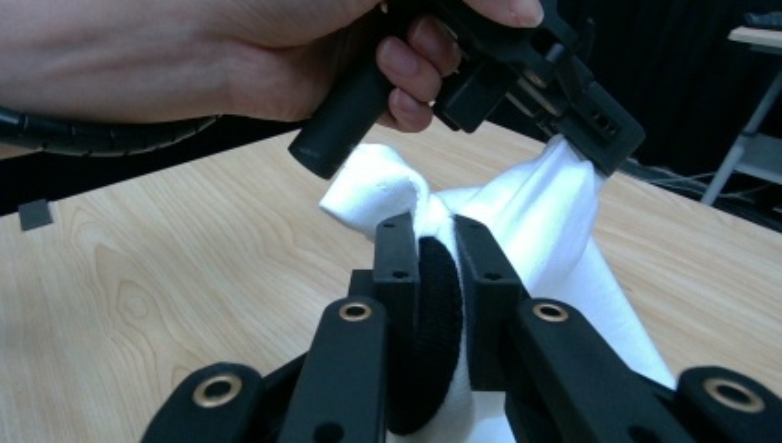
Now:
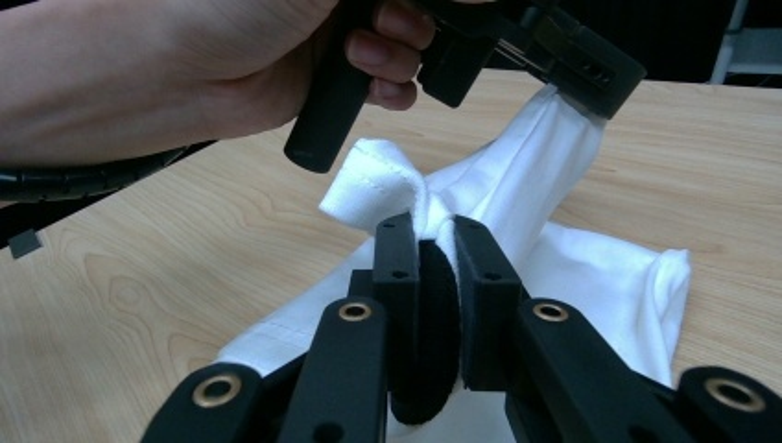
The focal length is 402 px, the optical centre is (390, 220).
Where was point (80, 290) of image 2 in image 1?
[87, 287]
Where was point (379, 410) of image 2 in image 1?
on the gripper
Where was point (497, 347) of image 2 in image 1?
on the gripper
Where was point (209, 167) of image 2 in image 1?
[234, 173]
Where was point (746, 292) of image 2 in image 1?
out of view
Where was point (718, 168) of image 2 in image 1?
[727, 314]
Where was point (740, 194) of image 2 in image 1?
[745, 350]
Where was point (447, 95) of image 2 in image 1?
moved
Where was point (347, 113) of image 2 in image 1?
moved
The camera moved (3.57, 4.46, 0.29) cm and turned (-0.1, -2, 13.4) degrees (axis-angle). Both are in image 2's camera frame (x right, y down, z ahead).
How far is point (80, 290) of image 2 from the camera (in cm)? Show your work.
Match in image 1: (87, 287)
Lens distortion: small
Corrected for the turn = (87, 287) rotated by (0.1, 2, -13.4) degrees = (131, 350)
Disparity in y = 350 - 290 = 60 px
Pixels from centre = 350 - 220 = 130 px
Depth = (focal length * move down - pixels from centre * move ahead) / disparity = (402 * 4.46 - 130 * 0.29) / 60 = (1792.92 - 37.7) / 60 = 1755.22 / 60 = 29.3 cm
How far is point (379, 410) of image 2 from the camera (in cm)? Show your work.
Match in image 1: it moves with the camera, so can't triangulate
Estimated depth ~ 4.9 cm
